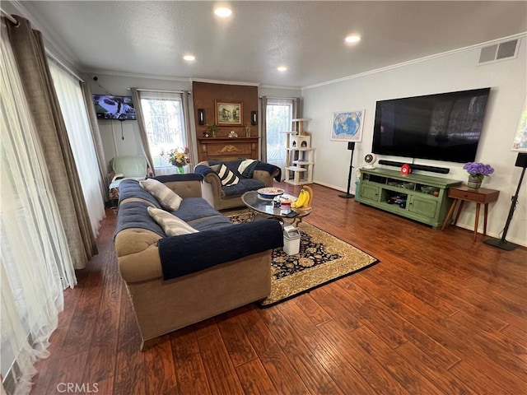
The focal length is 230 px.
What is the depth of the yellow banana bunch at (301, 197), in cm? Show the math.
Opposite edges: (308, 186), (293, 208)
Real span ≈ 31.7 cm
Span in pixels = sqrt((308 - 293)^2 + (208 - 186)^2) = 27 px
Depth = focal length * real span / span in pixels = 230 * 31.7 / 27 = 270.0 cm
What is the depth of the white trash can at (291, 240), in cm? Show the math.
Opposite edges: (291, 224), (291, 255)
Real span ≈ 34.8 cm
Span in pixels = 255 - 224 = 31 px
Depth = focal length * real span / span in pixels = 230 * 34.8 / 31 = 258.2 cm
